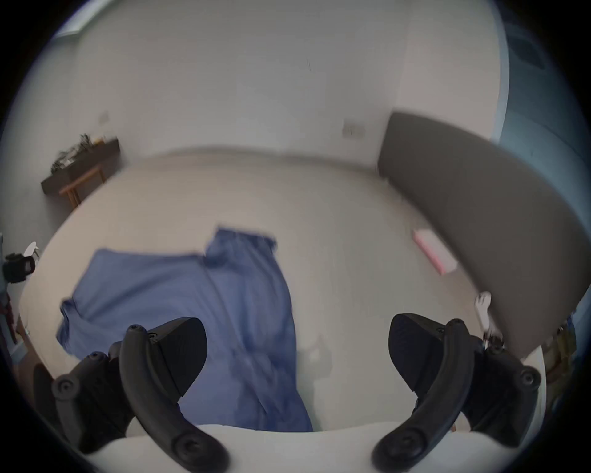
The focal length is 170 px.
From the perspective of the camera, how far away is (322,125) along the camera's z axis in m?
1.06

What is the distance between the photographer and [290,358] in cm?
26.5

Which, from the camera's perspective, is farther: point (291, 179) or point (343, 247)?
point (291, 179)

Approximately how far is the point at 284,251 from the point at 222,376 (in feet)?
1.10

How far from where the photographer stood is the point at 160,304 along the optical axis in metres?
0.29

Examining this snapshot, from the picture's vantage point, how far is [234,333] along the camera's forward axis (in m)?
0.28

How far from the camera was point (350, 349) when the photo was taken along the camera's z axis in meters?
0.29

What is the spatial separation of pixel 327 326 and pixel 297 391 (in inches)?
5.69

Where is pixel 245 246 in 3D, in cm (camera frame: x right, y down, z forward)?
(-12.6, 2.5, 43.0)

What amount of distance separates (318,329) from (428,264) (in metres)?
0.48

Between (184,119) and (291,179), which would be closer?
(291,179)

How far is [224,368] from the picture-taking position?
231 millimetres

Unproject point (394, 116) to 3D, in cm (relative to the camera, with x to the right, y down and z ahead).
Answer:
(69.5, -83.8, 90.4)

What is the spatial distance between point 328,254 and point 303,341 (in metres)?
0.25

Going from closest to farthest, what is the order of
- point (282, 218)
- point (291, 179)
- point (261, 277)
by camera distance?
point (261, 277) < point (282, 218) < point (291, 179)

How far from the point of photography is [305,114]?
39.38 inches

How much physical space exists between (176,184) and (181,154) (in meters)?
0.59

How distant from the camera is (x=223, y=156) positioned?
3.368ft

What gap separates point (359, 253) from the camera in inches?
19.84

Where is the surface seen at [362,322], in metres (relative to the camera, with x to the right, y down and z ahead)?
(0.148, 0.188, 0.339)

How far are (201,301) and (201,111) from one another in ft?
4.12

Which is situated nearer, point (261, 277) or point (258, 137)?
point (261, 277)

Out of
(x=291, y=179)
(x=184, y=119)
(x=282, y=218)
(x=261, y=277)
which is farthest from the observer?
(x=184, y=119)
